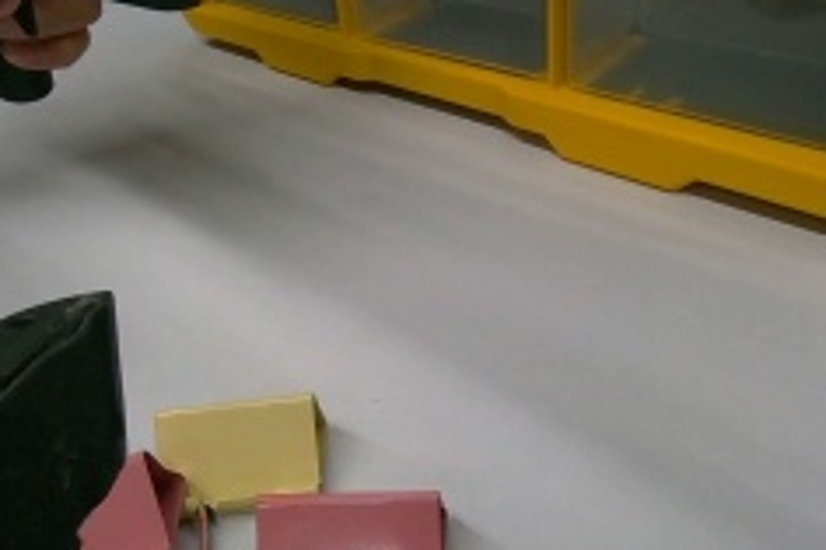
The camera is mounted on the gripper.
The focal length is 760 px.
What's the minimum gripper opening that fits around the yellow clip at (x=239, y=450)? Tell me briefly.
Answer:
The yellow clip at (x=239, y=450): about 2.6 cm.
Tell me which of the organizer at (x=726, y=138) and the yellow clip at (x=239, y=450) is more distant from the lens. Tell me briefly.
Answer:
Looks like the organizer.
